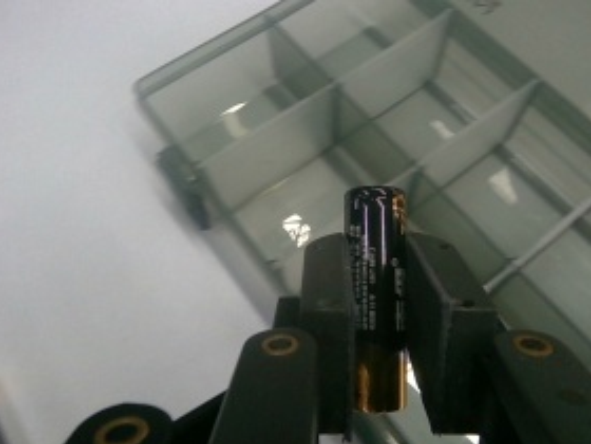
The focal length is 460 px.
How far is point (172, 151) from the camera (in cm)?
17.3
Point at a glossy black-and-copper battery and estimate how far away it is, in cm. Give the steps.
Position in the image: (374, 204)
Edges: (373, 186), (382, 410)
Size in the image = sqrt((382 - 373)^2 + (410 - 186)^2) = 224 px
Real size ≈ 4.4 cm
Depth = focal length * real size / size in the image = 460 * 4.4 / 224 = 9.0 cm
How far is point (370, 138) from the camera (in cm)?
18.2
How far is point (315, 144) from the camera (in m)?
0.20
